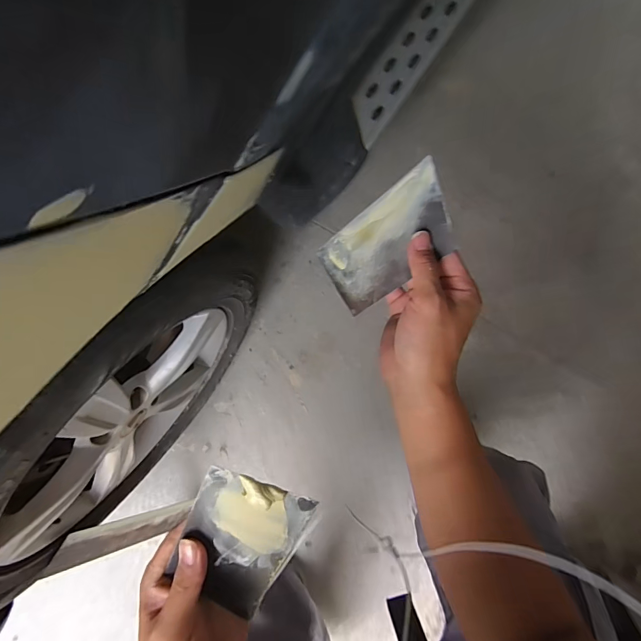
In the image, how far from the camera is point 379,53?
64.1 centimetres

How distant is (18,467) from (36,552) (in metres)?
0.348

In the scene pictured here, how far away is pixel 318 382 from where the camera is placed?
95.9 centimetres

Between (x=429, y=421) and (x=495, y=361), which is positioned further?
(x=495, y=361)

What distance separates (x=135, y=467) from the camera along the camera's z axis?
2.564 ft

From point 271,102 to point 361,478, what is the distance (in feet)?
2.840

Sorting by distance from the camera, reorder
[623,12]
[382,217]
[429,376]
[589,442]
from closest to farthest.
[429,376], [382,217], [589,442], [623,12]

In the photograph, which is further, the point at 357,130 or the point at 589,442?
the point at 589,442

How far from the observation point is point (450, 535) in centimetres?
32.3

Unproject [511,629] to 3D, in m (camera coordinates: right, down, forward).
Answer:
(0.141, 0.228, 0.291)

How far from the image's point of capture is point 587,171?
857mm

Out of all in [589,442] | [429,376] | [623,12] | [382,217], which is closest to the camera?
[429,376]

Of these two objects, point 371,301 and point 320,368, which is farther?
point 320,368

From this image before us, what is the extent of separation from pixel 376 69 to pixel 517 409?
78.4cm

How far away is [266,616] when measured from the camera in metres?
0.538

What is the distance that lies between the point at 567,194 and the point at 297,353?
707 millimetres

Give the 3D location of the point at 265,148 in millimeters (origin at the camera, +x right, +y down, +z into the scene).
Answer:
(-46, -145, 333)

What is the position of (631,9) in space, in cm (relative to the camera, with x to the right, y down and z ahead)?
(79.2, -79.4, 100.8)

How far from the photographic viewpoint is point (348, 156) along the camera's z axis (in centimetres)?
64.7

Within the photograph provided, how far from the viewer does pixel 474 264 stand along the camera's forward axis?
94.7cm

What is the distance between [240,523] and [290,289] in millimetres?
717

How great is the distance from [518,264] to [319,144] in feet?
1.741

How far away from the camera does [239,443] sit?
3.171 feet
